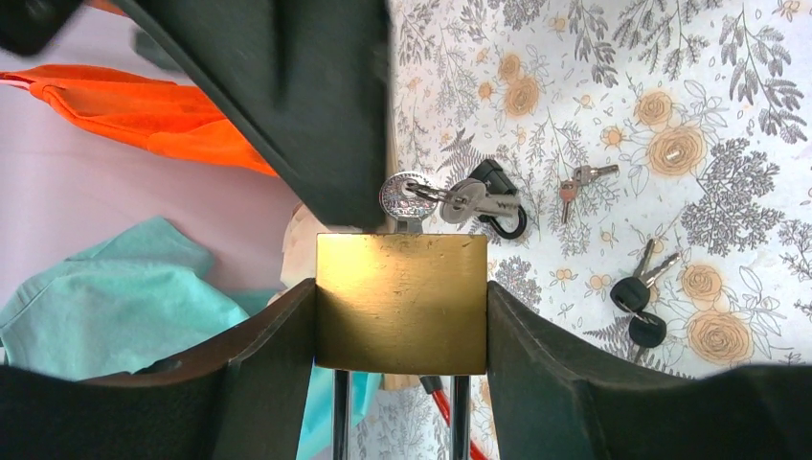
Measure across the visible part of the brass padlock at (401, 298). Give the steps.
Real size ≈ 4.3 cm
Endpoints: (400, 373), (402, 234)
Size in the image = √((402 - 400)² + (373 - 234)²) = 139 px
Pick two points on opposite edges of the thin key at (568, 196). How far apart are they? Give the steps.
Real size ≈ 3.3 cm
Endpoints: (568, 180), (568, 215)
Size in the image = 215 - 180 = 35 px
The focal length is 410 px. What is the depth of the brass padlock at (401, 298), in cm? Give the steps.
Depth = focal length · real size / size in the image = 410 · 4.3 / 139 = 12.7 cm
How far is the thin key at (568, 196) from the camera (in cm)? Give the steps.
Depth = focal length · real size / size in the image = 410 · 3.3 / 35 = 38.7 cm
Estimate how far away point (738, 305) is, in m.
0.29
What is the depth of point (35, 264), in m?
0.55
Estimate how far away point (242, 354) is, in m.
0.08
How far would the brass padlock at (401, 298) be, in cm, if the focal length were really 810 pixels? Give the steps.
Depth = focal length · real size / size in the image = 810 · 4.3 / 139 = 25.1 cm
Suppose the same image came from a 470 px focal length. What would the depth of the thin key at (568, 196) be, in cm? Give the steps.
Depth = focal length · real size / size in the image = 470 · 3.3 / 35 = 44.3 cm
